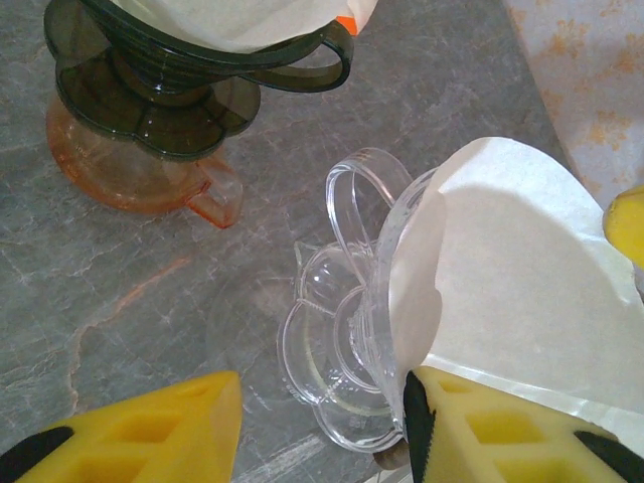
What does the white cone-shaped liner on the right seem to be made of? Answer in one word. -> paper
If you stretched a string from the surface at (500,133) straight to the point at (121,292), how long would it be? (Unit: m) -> 0.450 m.
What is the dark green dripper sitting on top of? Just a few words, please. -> an orange-tinted transparent cup
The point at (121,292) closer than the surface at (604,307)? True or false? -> False.
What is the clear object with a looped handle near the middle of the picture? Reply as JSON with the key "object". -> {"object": "coffee dripper"}
